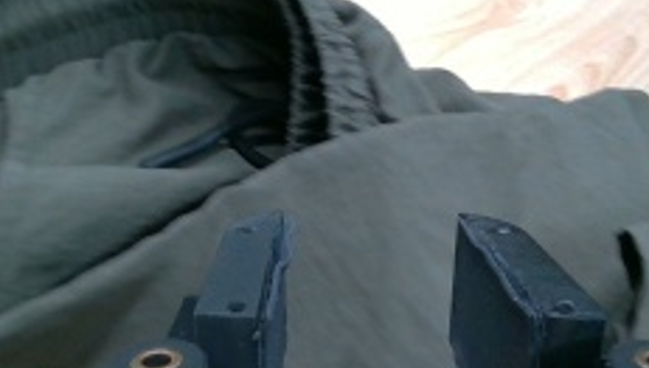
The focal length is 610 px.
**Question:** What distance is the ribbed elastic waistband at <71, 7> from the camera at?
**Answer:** Estimated at 0.234 meters.

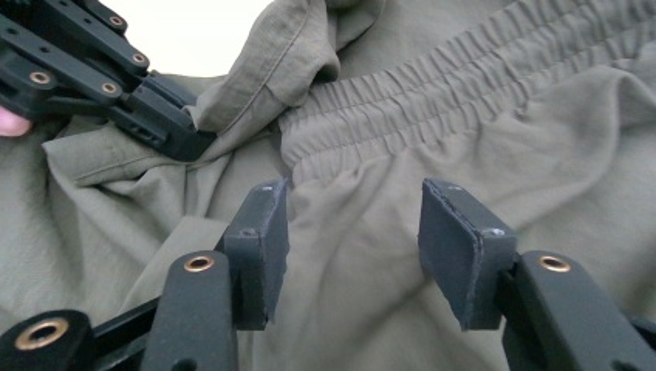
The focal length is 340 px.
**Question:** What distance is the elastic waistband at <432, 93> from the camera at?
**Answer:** Estimated at 0.188 meters.

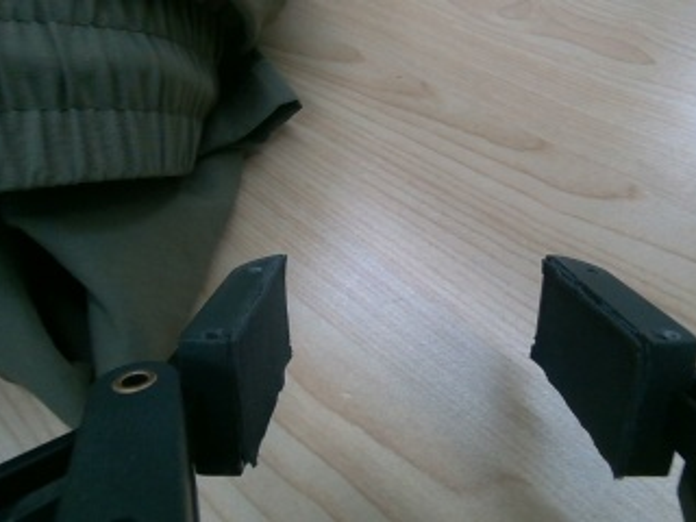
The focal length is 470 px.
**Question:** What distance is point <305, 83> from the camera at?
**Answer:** Estimated at 0.195 meters.

